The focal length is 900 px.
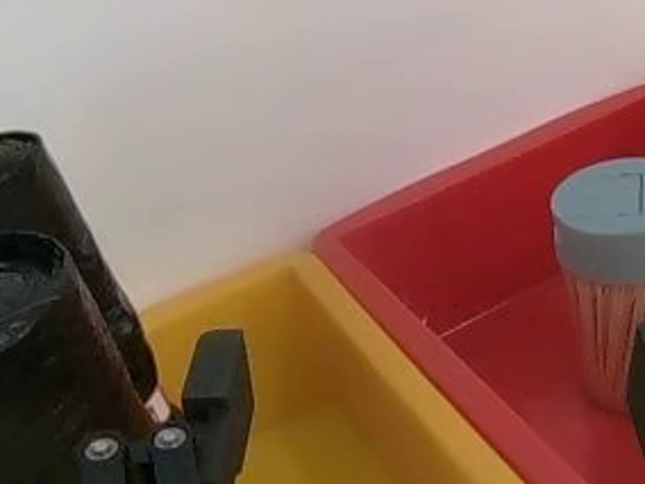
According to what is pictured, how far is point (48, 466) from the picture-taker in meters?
0.165

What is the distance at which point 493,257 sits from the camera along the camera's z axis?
1.264ft

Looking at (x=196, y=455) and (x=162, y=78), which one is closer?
(x=196, y=455)

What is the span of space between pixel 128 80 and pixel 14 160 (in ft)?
0.291

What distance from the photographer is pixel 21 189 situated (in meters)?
0.230

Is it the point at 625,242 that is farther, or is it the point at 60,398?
the point at 625,242

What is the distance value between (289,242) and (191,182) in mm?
47

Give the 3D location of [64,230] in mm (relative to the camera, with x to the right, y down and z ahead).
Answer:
(-67, -3, 243)

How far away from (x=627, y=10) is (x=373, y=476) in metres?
0.229

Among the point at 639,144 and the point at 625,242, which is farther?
the point at 639,144

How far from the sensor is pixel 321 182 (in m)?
0.357

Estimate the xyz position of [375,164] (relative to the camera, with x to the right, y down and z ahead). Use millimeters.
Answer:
(22, -31, 364)

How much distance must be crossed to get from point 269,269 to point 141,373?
0.429 feet

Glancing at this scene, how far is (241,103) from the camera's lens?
33.3 centimetres

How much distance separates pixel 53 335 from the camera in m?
0.161

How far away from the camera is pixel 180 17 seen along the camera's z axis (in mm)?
315

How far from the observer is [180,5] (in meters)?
0.314

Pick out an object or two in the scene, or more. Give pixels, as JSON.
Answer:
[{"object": "yellow bin", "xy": [330, 380]}]
